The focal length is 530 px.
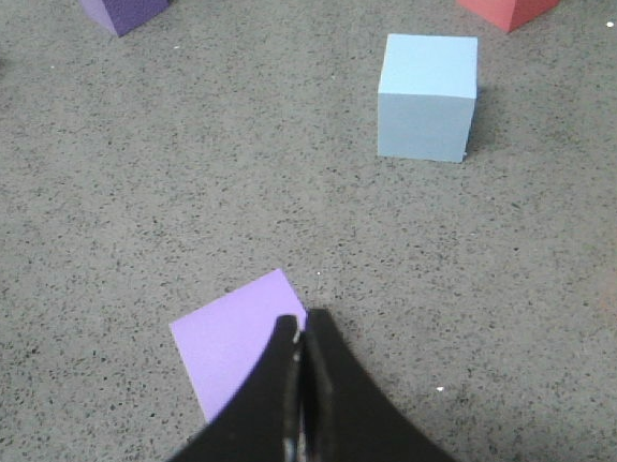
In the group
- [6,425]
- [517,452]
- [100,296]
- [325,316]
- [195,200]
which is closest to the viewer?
[325,316]

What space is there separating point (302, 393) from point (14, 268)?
0.322 metres

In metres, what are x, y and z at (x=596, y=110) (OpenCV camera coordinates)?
(0.209, -0.088, 0.387)

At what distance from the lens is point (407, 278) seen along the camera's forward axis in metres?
0.327

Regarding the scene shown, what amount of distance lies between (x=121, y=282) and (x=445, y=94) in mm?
238

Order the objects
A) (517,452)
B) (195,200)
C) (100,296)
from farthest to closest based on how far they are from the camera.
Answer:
(195,200), (100,296), (517,452)

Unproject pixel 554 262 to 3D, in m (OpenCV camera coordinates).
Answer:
(0.148, 0.019, 0.325)

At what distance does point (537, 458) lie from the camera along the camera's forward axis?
26.8 cm

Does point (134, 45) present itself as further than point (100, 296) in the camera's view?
Yes

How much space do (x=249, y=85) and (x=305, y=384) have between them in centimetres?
37.1

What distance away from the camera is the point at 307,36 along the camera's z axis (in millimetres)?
465

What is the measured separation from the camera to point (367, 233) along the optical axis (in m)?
0.347

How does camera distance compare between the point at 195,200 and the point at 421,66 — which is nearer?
the point at 421,66

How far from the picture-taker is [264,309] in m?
0.258

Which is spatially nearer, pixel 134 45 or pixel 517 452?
pixel 517 452

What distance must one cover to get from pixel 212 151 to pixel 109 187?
0.261 ft

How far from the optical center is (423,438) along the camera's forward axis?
72 millimetres

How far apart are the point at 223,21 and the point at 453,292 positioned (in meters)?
0.331

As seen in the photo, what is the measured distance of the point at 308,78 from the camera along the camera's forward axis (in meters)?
0.434

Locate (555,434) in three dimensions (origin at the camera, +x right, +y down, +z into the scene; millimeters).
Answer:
(124, 102, 273)

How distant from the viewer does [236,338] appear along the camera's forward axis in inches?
9.90

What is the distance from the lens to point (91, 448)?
0.289 meters

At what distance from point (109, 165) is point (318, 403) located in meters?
0.357
